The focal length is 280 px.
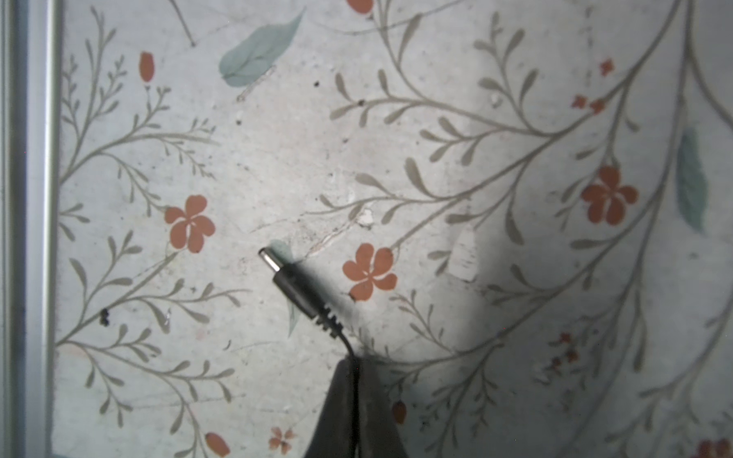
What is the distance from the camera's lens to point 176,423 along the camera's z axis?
0.106 m

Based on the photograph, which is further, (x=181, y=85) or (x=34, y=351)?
(x=34, y=351)

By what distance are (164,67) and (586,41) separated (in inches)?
4.97

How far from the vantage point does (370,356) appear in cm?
9.7

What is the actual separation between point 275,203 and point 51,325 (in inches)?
4.00

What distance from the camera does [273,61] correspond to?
82 millimetres

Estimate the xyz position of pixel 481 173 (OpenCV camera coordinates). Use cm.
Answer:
(3.5, -1.6, 8.5)

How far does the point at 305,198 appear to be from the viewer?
8.9cm

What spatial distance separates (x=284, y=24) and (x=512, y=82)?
69mm

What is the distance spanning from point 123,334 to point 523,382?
0.143m

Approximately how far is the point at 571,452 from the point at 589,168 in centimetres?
8.8

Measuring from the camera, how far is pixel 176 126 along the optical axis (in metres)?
0.088

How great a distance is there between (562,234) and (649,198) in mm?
25

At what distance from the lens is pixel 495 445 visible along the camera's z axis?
9.9cm

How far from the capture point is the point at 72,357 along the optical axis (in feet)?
0.344

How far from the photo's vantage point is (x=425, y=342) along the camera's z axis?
0.095 m

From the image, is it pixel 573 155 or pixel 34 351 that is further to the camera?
pixel 34 351

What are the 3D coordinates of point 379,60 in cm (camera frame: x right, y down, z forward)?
(0.4, -4.7, 8.1)

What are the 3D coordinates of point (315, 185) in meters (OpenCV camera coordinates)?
(-0.017, -0.013, 0.088)

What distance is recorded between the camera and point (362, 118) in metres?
0.084
